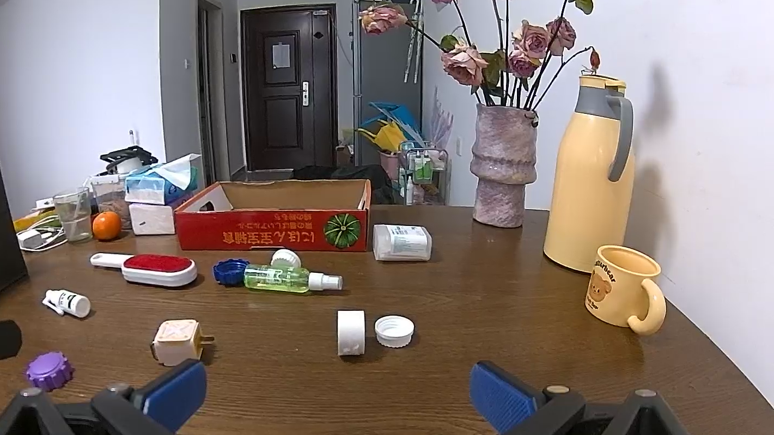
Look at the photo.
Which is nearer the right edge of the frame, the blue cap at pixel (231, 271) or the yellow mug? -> The yellow mug
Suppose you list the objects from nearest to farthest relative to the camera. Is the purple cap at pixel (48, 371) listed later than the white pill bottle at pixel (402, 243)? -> No
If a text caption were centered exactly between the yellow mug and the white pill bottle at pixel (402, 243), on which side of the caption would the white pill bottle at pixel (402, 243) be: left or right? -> Left
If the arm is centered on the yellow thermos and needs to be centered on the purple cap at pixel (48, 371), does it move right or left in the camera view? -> Left
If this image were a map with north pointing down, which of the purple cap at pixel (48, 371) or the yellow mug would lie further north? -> The purple cap
